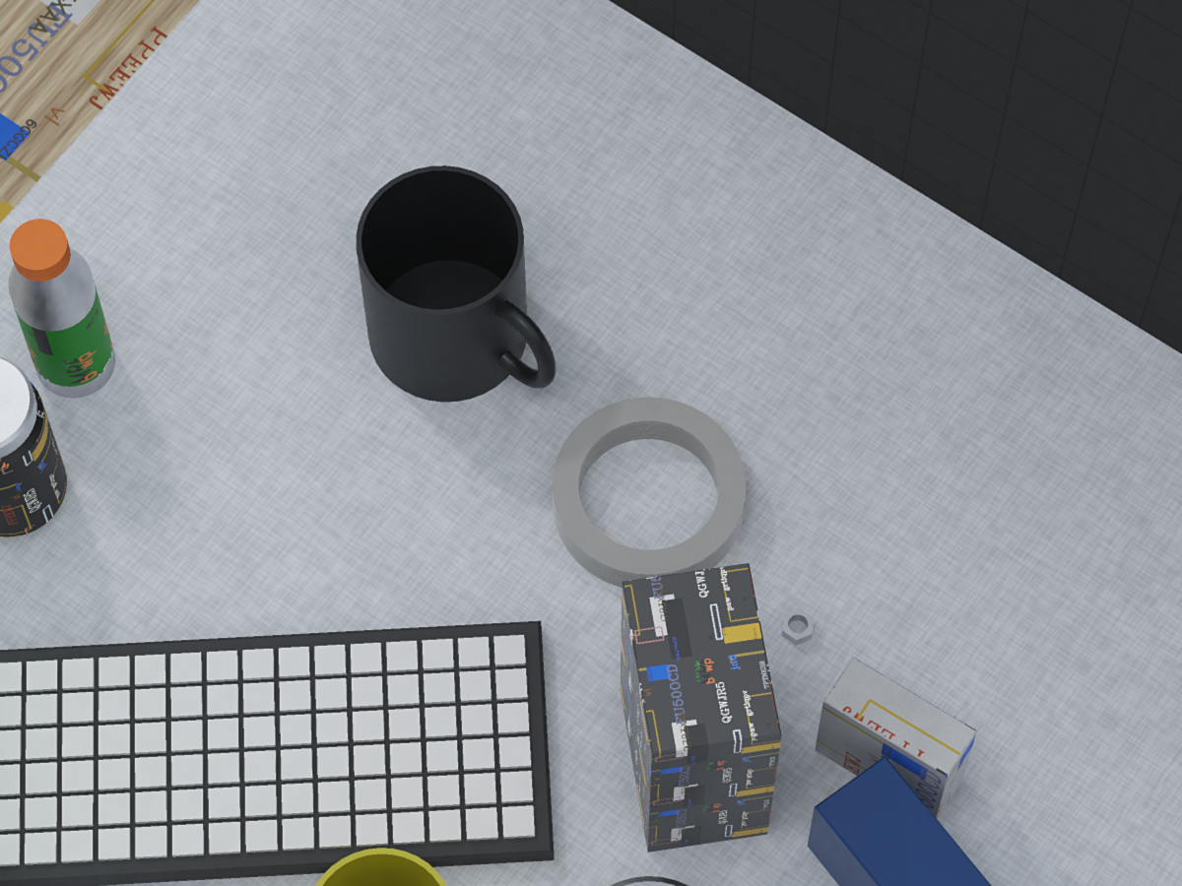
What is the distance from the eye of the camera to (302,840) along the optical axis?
1796mm

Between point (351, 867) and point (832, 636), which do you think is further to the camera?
point (832, 636)

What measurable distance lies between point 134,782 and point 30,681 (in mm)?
79

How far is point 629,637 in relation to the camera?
170.6 centimetres

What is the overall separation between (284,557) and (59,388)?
0.159 metres

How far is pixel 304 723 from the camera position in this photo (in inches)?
71.75

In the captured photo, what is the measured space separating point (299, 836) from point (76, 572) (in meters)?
0.201

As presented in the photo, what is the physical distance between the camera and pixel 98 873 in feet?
5.879

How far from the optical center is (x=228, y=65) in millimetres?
2006

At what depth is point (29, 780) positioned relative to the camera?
1810mm

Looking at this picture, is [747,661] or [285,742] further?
[285,742]

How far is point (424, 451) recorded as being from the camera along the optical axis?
190.5cm

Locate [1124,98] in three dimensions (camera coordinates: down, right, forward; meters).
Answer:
(-0.174, 0.269, 1.755)

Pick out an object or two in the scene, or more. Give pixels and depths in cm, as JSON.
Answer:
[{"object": "keyboard", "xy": [273, 754], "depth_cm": 181.5}, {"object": "mug", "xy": [447, 265], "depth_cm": 194.8}]

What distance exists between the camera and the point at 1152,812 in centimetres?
181.9

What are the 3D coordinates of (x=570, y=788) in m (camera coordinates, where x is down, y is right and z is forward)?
(0.181, -0.011, 1.825)

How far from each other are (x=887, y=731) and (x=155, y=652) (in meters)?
0.392

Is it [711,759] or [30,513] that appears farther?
[30,513]
